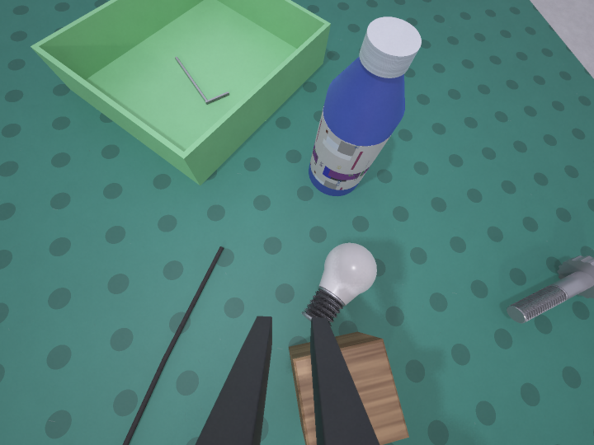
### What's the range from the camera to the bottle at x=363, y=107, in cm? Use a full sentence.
Looking through the camera, the bottle at x=363, y=107 is about 15.7 cm away.

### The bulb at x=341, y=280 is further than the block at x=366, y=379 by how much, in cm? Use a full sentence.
The distance from the camera to the bulb at x=341, y=280 exceeds that to the block at x=366, y=379 by 3.8 cm.

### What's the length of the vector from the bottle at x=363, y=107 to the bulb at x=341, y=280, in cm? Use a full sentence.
The estimated distance from the bulb at x=341, y=280 to the bottle at x=363, y=107 is 12.3 cm.

